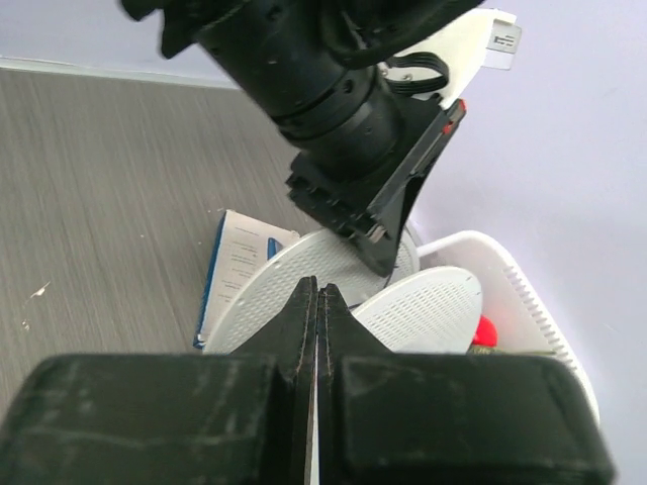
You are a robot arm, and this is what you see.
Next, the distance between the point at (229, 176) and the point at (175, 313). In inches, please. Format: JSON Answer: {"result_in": 9.4}
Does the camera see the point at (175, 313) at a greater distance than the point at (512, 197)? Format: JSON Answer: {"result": false}
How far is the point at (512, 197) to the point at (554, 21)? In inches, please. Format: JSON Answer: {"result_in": 10.3}
